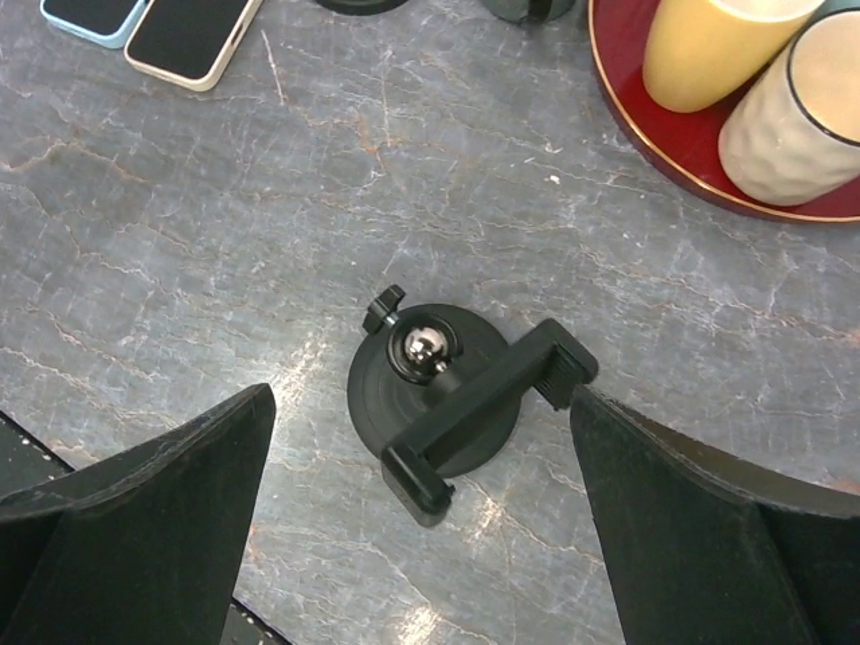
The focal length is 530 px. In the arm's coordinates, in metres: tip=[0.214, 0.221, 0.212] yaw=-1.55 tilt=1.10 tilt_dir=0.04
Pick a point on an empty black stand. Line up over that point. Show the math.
Empty black stand: at (444, 390)
Going straight down, the gripper lands at: (421, 398)
Gap right in the picture ≈ 0.006 m
Gap up in the picture ≈ 0.003 m
Picture right, in the arm's axes = (cos(yaw), sin(yaw)) = (cos(-1.55), sin(-1.55)) = (0.021, -1.000)
Picture up, in the arm's axes = (-sin(yaw), cos(yaw)) = (1.000, 0.021)
Move = gap right × picture right + gap up × picture up = 0.006 × (0.021, -1.000) + 0.003 × (1.000, 0.021) = (0.003, -0.006) m
Target = tip + move = (0.214, 0.221) + (0.003, -0.006) = (0.217, 0.215) m
Distance to move = √(0.003² + (-0.006)²) = 0.007 m
Lined up before moving (within 0.02 m)? 0.007 < 0.02, so yes
